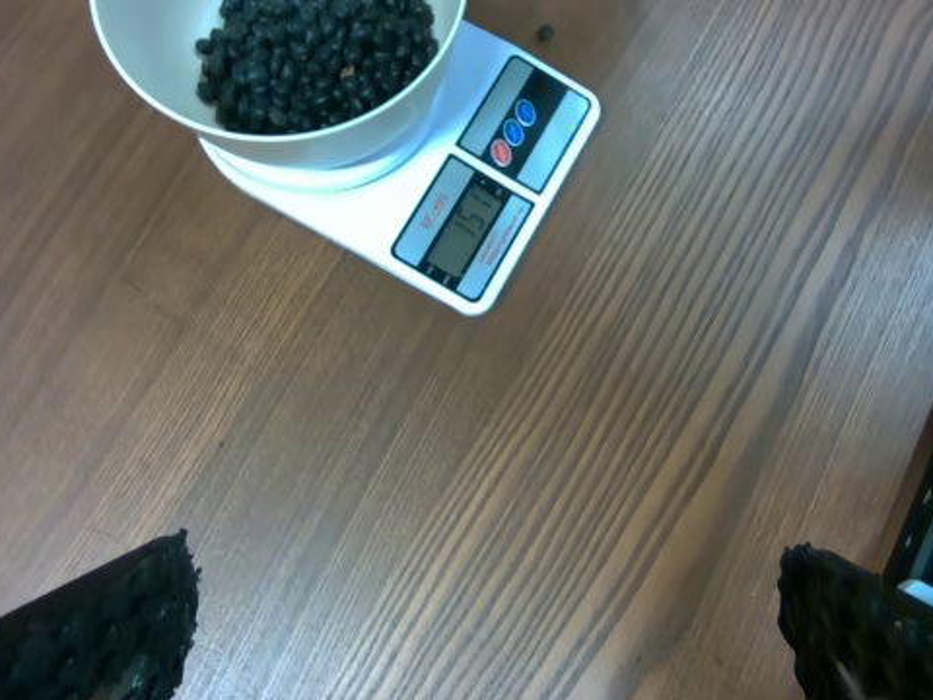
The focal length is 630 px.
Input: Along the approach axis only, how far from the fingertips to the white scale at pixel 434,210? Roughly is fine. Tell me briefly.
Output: Approximately 27 centimetres.
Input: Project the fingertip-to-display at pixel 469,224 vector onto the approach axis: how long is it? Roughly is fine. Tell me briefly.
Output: Estimated 27 centimetres.
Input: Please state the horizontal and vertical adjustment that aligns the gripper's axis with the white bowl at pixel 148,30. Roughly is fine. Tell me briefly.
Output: I'd say 17 centimetres to the left and 8 centimetres up.
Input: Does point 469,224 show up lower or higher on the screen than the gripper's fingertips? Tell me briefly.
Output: Point 469,224 is higher in the 2D image.
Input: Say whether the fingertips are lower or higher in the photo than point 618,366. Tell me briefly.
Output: In the photo, the fingertips appear lower than point 618,366.
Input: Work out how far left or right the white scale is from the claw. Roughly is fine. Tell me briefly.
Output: About 4 centimetres to the left.
